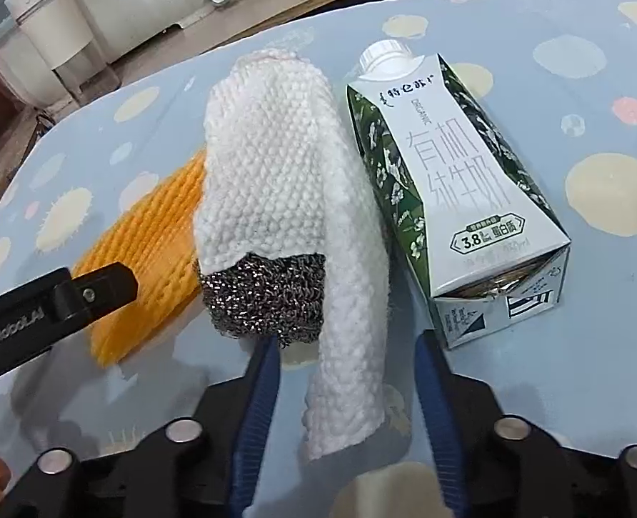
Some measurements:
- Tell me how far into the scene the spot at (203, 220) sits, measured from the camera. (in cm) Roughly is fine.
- approx. 14 cm
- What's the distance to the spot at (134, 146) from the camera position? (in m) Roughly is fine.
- approx. 0.33 m
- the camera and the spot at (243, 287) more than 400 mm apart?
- nope
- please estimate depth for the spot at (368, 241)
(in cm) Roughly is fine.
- approx. 13 cm
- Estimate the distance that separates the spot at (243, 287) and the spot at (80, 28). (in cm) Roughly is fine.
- approx. 52 cm
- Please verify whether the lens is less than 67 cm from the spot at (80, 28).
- yep
